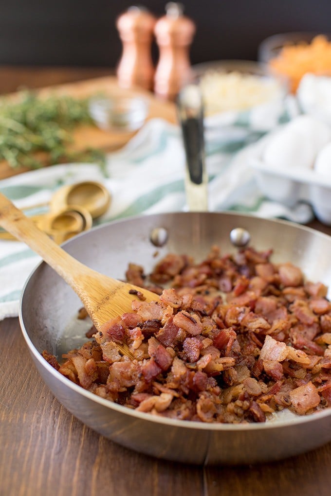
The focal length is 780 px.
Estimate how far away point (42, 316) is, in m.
0.570
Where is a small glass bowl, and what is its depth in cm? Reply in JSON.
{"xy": [119, 113], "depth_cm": 82.8}
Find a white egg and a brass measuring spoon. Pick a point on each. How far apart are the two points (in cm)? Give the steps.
White egg: pixel (289, 150), depth ≈ 68.5 cm
Brass measuring spoon: pixel (82, 197), depth ≈ 71.0 cm
Difference in the image plane ≈ 18.9 cm
Depth difference = 71.0 − 68.5 = 2.5 cm
Total distance = √(difference in the image plane² + depth difference²) = √(18.9² + 2.5²) = 19.1 cm
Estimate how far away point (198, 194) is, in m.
0.669
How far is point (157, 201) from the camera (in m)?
0.719
